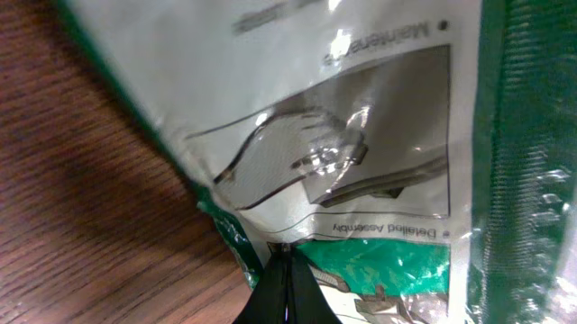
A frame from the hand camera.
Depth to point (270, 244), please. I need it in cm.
Approx. 9 cm
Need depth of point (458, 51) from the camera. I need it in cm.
Approx. 8 cm
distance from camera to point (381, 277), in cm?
Approx. 10 cm
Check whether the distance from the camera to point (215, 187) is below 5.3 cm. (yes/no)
No
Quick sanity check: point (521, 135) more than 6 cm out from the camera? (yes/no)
Yes
